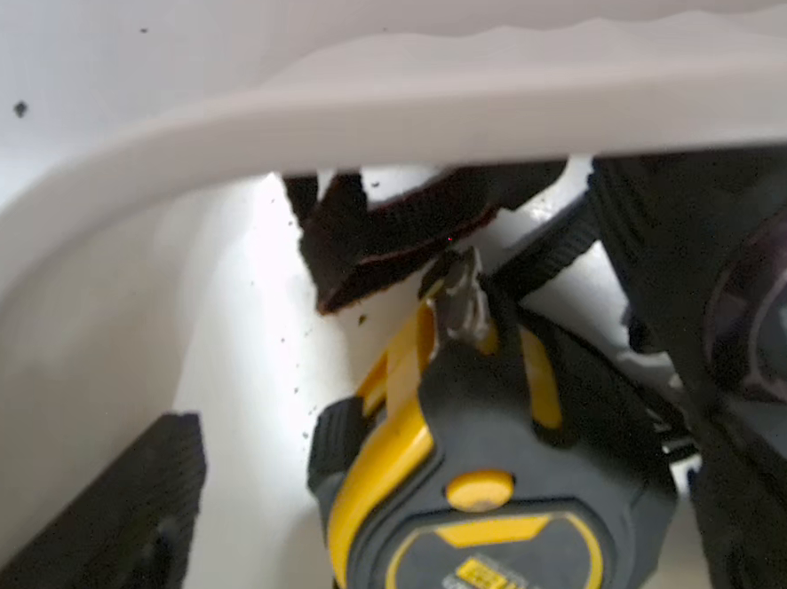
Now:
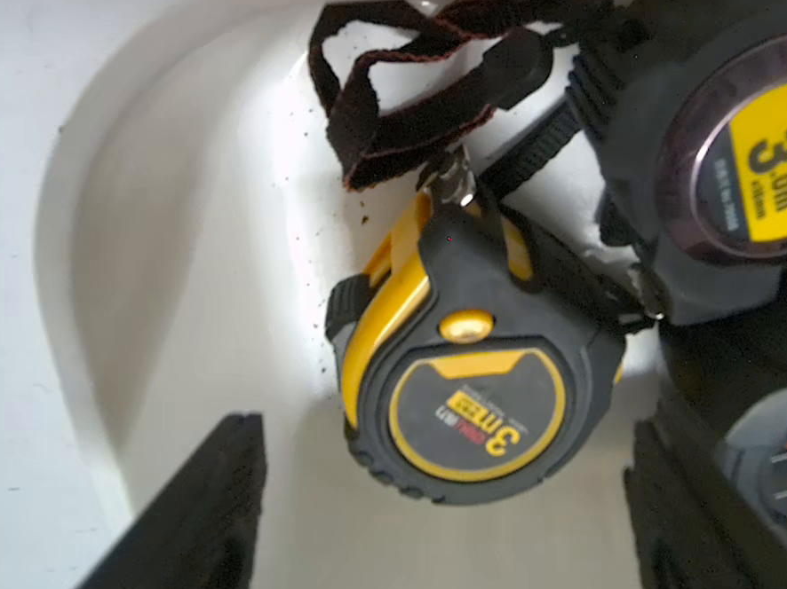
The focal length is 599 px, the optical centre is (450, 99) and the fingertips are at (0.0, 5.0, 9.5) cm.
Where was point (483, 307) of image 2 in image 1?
[500, 466]
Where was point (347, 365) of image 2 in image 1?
[334, 523]
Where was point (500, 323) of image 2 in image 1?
[521, 484]
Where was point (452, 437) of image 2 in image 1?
out of view
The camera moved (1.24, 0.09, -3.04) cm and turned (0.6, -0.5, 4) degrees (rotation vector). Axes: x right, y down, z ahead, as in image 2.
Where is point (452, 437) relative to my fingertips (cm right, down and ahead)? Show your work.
Same point in image 1: out of view, so can't triangulate
Depth by eye ~ 12.9 cm
Right of the camera ~ 0.1 cm
Down from the camera ~ 6.8 cm
Offset = (right, down, depth) - fingertips = (0.1, 6.8, 12.9) - (0.0, 5.0, 9.5) = (0.1, 1.8, 3.4) cm
Between the fingers? no
